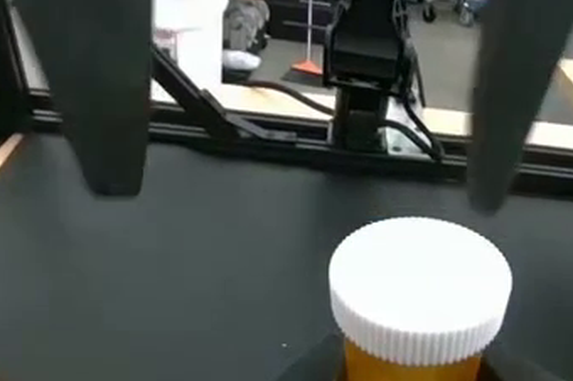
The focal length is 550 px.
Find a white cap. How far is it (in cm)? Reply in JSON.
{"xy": [422, 282], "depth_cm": 8.0}
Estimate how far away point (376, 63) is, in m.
0.50
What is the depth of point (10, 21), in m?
0.51
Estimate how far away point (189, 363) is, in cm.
36.3
